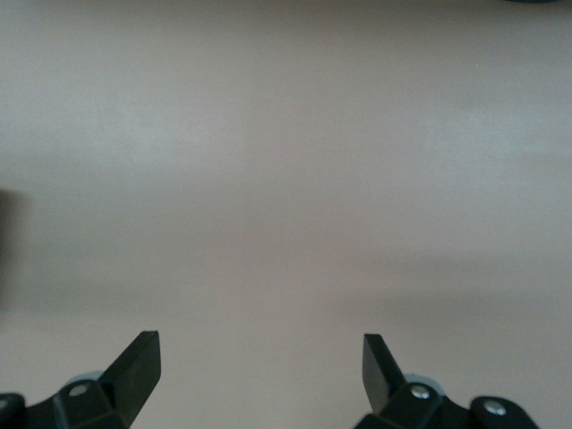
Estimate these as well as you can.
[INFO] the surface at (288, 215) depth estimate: 572 millimeters
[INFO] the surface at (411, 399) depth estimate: 101 millimeters
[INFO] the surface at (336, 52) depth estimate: 548 millimeters
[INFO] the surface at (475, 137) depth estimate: 557 millimeters
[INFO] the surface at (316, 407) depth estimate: 599 millimeters
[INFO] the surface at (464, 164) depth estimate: 561 millimeters
